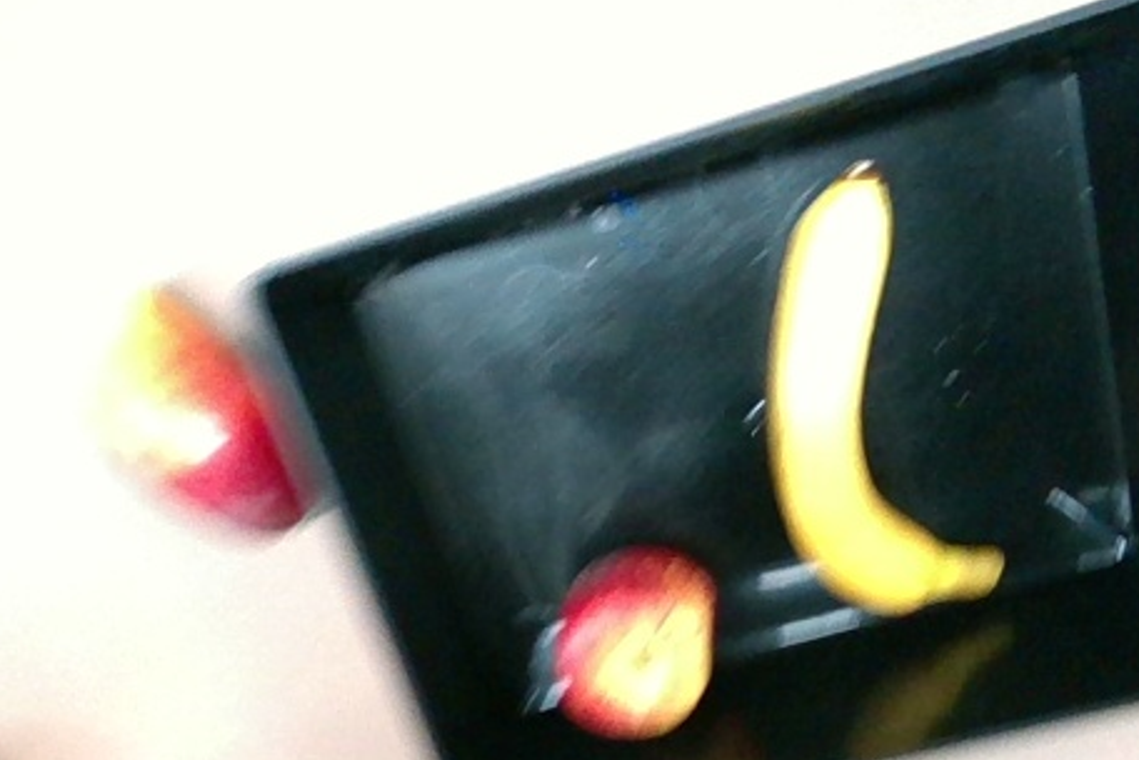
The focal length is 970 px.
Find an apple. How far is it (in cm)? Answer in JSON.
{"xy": [638, 641], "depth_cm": 39.6}
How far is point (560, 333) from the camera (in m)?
0.418
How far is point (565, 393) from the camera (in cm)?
42.7
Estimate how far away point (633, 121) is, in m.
0.390
